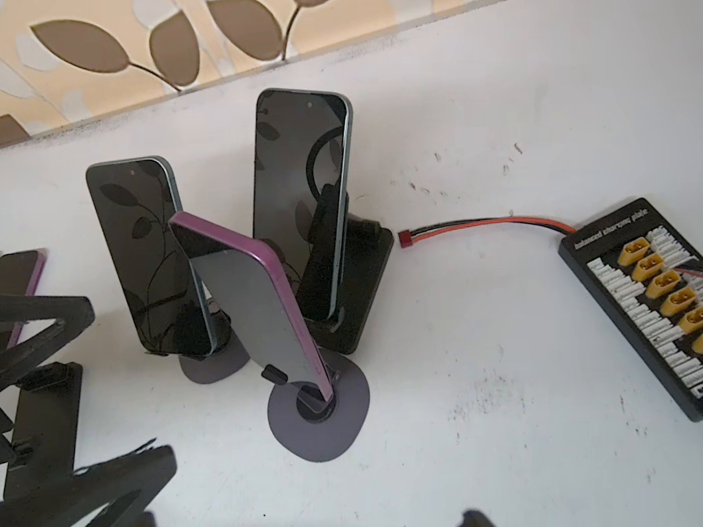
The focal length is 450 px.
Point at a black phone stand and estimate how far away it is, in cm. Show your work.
Location: (366, 246)
Edges: (326, 349), (372, 220)
Span in the image = √((372 − 326)² + (349 − 220)²) = 137 px
True span ≈ 11.4 cm
Depth = focal length × true span ÷ span in the image = 450 × 11.4 ÷ 137 = 37.4 cm
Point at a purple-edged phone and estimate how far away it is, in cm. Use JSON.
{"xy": [237, 268], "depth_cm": 21.7}
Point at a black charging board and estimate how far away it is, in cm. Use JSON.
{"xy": [681, 368], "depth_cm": 28.6}
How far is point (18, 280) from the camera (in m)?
0.551
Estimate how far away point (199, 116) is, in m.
0.592
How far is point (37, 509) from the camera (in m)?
0.139
